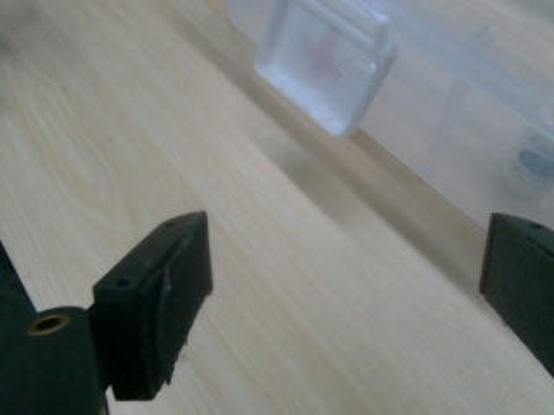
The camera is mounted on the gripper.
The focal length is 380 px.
In the actual world, the latch at (326, 64) is how far from the spot at (369, 123) in mm? Roughly is fine.
58 mm
Work out how far the spot at (513, 194) is from the spot at (239, 272). In mm, please. Roughly is fine.
155 mm
Say which is nearer to the lens: the spot at (312, 395) or the spot at (291, 265).
the spot at (312, 395)
what is distance of the latch at (326, 64) to the camera
In mm, please. Roughly is fine.
178 mm
depth from camera for the spot at (25, 127)
In mm, please. Roughly is fine.
284 mm
What depth would a depth sensor at the camera report for the spot at (369, 123) in mm? Roughly is fine.
223 mm
